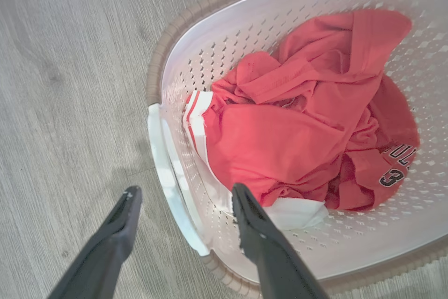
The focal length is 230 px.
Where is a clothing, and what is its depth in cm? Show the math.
Location: (305, 129)
Edge pixels: (294, 30), (306, 198)
Span in the image = √((306 - 294)² + (198 - 30)²) = 168 px
Actual span ≈ 18.5 cm
Depth = focal length × actual span / span in the image = 230 × 18.5 / 168 = 25.3 cm
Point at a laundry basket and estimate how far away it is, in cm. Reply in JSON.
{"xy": [366, 246], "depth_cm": 19.2}
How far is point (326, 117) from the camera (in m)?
0.243
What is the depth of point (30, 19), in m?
0.335
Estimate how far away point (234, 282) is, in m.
0.169
